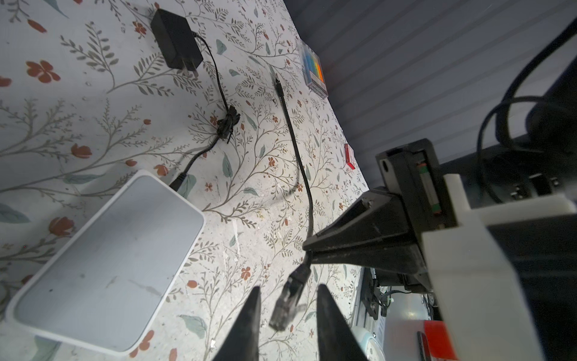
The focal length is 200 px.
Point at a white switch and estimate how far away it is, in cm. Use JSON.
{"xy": [106, 259], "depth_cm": 13.2}
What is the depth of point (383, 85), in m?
0.607
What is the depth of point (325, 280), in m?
0.352
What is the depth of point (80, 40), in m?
0.175
